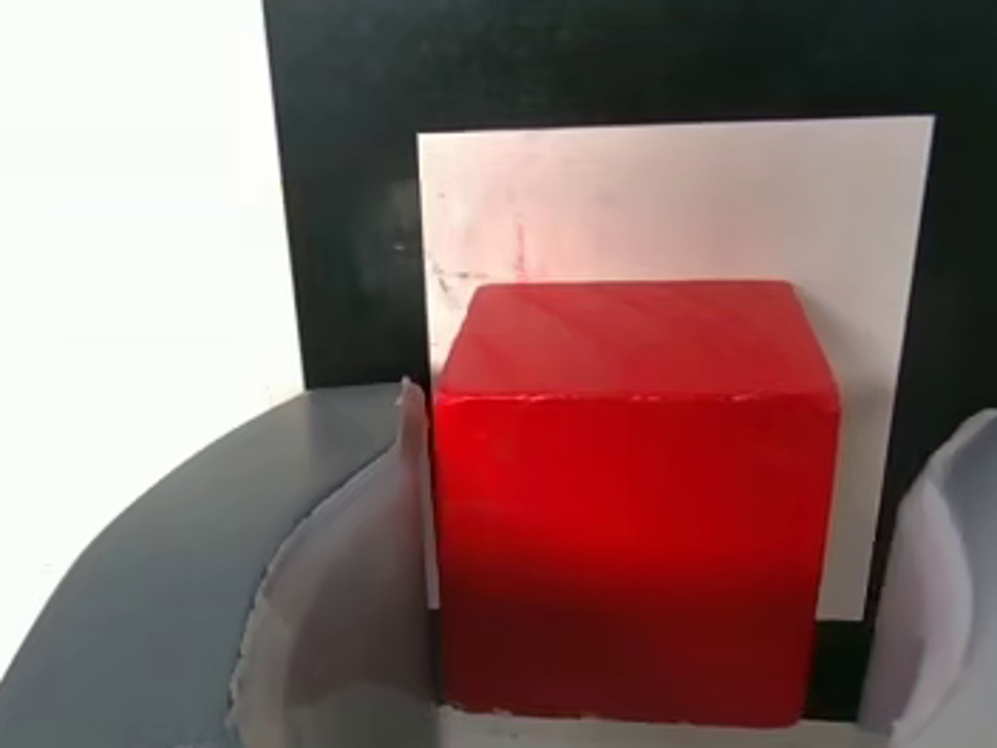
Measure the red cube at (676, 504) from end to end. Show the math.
Real span ≈ 3.8 cm
Edges: (437, 504), (828, 504)
Apparent span = 828 − 437 = 391 px
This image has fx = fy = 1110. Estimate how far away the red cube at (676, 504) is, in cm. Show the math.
Depth = focal length × real span ÷ apparent span = 1110 × 3.8 ÷ 391 = 10.8 cm
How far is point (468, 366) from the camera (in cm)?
11.7
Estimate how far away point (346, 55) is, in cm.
13.6
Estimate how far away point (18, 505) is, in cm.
17.4
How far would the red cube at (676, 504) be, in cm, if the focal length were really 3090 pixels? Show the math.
Depth = focal length × real span ÷ apparent span = 3090 × 3.8 ÷ 391 = 30.0 cm
